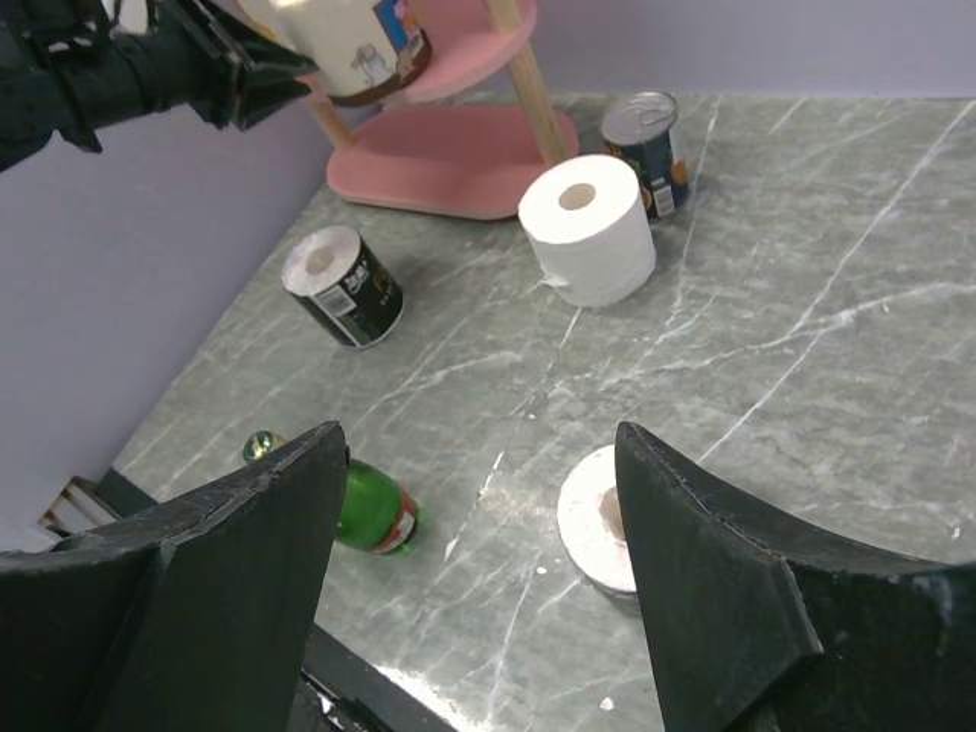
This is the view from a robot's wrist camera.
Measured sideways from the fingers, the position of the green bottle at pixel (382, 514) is 9.4 cm to the left.
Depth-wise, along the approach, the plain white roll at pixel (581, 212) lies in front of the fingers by 36.8 cm.
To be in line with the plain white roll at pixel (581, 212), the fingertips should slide 7.6 cm to the right.
